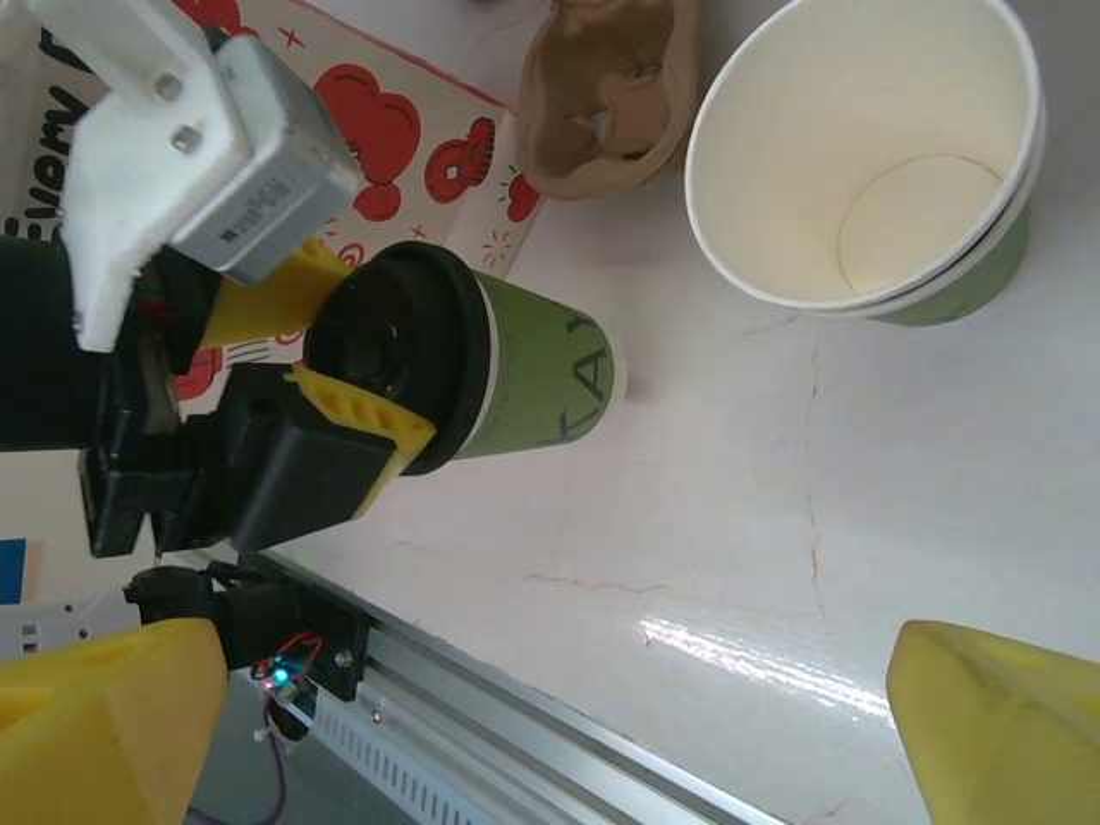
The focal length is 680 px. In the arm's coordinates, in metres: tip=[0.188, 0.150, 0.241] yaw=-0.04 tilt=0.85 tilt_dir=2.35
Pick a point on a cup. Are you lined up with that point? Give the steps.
Cup: at (868, 136)
Spot straight below the gripper: (921, 532)
Offset right in the picture ≈ -0.002 m
Offset up in the picture ≈ 0.144 m
Picture right, in the arm's axes = (cos(yaw), sin(yaw)) = (cos(-0.04), sin(-0.04)) = (0.999, -0.040)
Picture up, in the arm's axes = (-sin(yaw), cos(yaw)) = (0.040, 0.999)
Move = offset right × picture right + offset up × picture up = -0.002 × (0.999, -0.040) + 0.144 × (0.040, 0.999) = (0.004, 0.144) m
New position = tip + move = (0.188, 0.150) + (0.004, 0.144) = (0.192, 0.294) m
Distance to move = √(0.004² + 0.144²) = 0.144 m
Lined up (within 0.02 m)? 0.144 ≥ 0.02, so no
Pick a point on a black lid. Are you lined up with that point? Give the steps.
Black lid: at (403, 330)
Spot straight below the gripper: (921, 532)
Offset right in the picture ≈ -0.126 m
Offset up in the picture ≈ 0.072 m
Picture right, in the arm's axes = (cos(yaw), sin(yaw)) = (cos(-0.04), sin(-0.04)) = (0.999, -0.040)
Picture up, in the arm's axes = (-sin(yaw), cos(yaw)) = (0.040, 0.999)
Move = offset right × picture right + offset up × picture up = -0.126 × (0.999, -0.040) + 0.072 × (0.040, 0.999) = (-0.123, 0.077) m
New position = tip + move = (0.188, 0.150) + (-0.123, 0.077) = (0.065, 0.227) m
Distance to move = √((-0.123)² + 0.077²) = 0.145 m
Lined up (within 0.02 m)? 0.145 ≥ 0.02, so no
